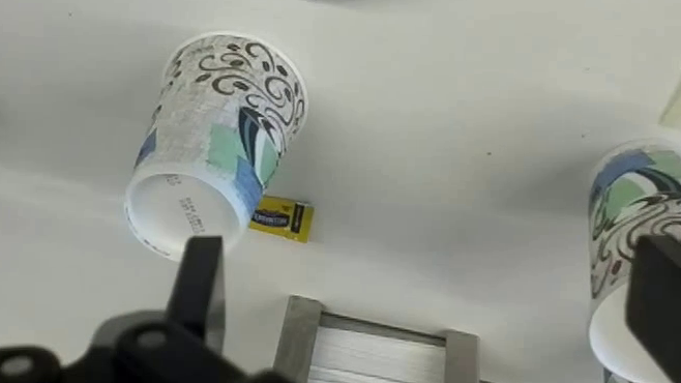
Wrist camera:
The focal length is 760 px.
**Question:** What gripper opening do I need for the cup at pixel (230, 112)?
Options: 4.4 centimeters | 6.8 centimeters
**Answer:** 6.8 centimeters

